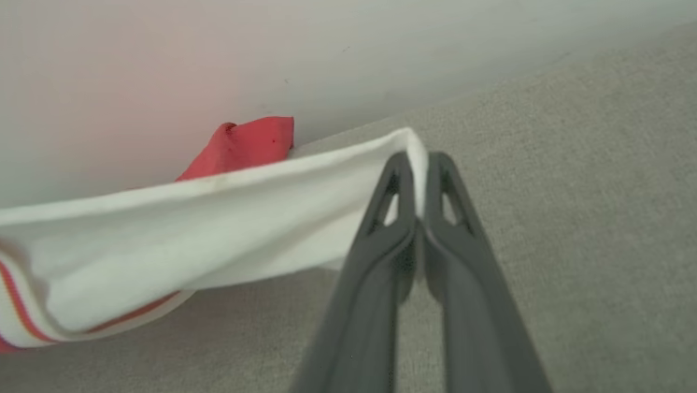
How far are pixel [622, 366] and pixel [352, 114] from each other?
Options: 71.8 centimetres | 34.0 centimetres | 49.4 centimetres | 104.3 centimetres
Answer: 34.0 centimetres
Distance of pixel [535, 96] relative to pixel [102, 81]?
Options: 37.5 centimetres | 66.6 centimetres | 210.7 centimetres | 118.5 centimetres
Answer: 37.5 centimetres
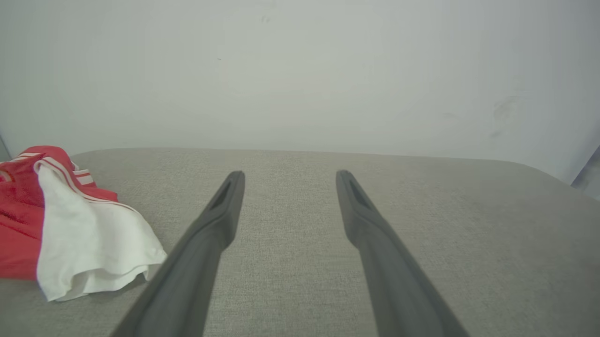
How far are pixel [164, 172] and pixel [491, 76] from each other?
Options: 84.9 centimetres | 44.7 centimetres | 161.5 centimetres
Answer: 84.9 centimetres
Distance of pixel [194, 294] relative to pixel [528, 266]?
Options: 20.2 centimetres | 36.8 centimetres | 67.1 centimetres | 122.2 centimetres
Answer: 36.8 centimetres
